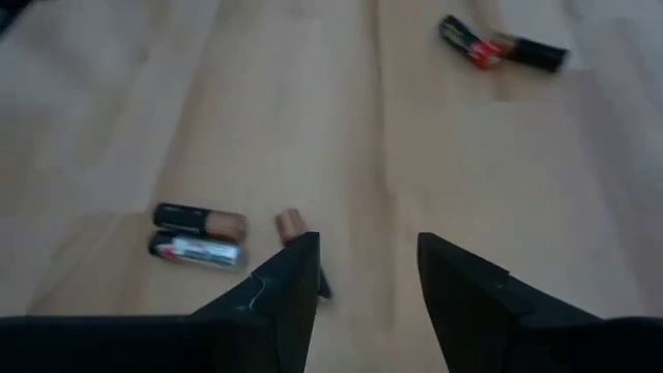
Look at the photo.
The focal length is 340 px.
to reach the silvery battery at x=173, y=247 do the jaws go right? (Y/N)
N
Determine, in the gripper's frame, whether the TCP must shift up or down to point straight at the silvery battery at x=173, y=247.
down
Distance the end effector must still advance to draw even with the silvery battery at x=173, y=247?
2.0in
